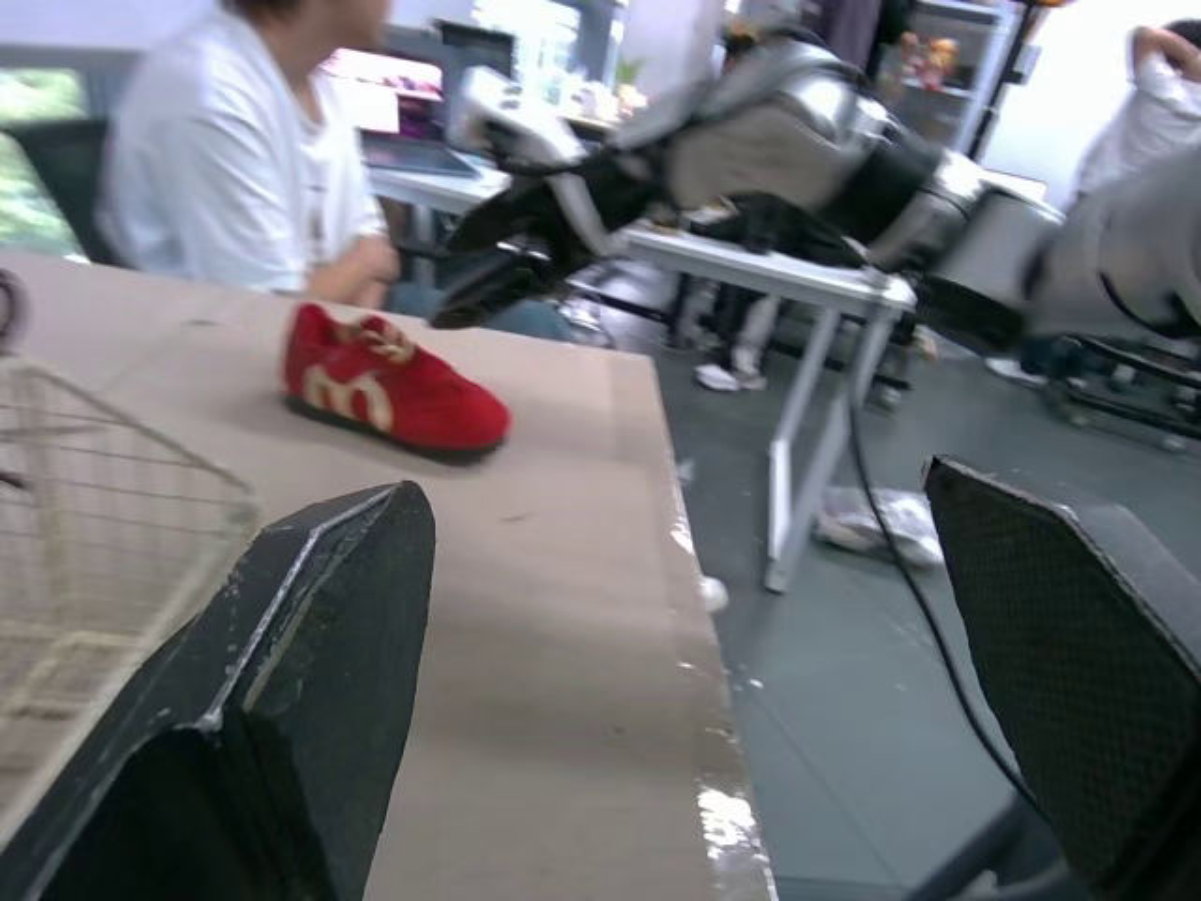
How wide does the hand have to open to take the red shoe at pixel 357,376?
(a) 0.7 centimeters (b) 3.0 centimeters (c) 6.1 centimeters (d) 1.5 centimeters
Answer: (c)
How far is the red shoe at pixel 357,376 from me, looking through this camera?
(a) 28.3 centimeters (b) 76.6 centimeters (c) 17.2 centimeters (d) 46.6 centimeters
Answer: (d)
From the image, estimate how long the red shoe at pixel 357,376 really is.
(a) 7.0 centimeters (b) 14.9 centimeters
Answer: (b)
